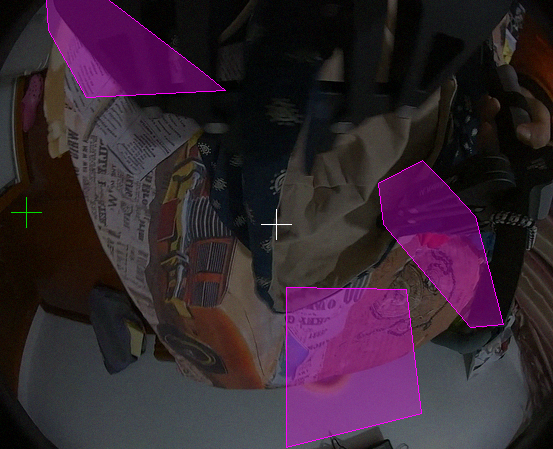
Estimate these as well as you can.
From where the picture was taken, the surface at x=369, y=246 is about 21 centimetres away.
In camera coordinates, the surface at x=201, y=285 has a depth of 26 centimetres.
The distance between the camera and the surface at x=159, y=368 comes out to 81 centimetres.
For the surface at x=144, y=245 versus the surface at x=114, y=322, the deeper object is the surface at x=114, y=322.
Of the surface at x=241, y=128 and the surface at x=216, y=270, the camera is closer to the surface at x=241, y=128.
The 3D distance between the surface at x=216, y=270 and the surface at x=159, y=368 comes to 111 centimetres.
